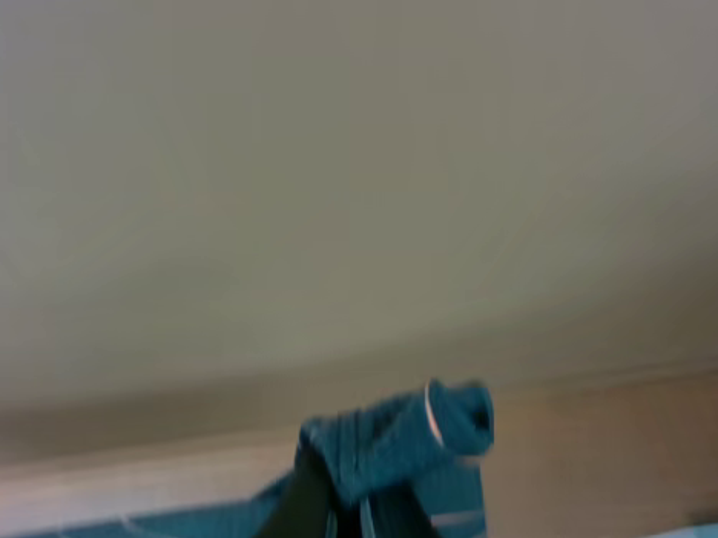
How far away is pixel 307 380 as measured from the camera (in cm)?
43.6

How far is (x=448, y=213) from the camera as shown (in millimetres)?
312

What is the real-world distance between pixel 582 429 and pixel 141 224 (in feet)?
1.370

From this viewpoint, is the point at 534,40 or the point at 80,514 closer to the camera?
the point at 534,40

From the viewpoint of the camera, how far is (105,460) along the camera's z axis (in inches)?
20.10

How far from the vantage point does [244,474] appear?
0.487 meters

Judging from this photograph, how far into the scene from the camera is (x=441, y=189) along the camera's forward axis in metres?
0.297

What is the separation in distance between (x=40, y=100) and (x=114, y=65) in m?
0.043

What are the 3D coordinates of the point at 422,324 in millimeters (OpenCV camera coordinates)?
(50, 43, 391)

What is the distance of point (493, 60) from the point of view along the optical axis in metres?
0.245

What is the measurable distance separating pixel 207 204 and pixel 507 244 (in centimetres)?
19.4

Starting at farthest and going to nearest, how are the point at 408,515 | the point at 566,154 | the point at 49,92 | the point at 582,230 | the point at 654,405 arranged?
the point at 654,405 → the point at 582,230 → the point at 566,154 → the point at 49,92 → the point at 408,515

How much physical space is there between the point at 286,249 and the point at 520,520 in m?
0.308

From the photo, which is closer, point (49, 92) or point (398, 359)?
point (49, 92)

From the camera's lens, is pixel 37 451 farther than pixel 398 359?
Yes

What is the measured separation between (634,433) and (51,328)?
497mm

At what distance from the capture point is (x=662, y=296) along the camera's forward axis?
0.396m

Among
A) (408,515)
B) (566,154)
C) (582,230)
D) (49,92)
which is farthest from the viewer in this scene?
(582,230)

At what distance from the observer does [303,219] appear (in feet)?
1.000

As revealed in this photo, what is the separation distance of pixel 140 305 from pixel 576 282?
31.7 cm

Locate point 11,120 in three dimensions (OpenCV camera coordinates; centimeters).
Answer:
(-17.4, -7.4, 24.2)

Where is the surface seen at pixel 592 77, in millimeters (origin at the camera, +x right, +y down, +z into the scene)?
(120, -98, 257)

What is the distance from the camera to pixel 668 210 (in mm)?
328
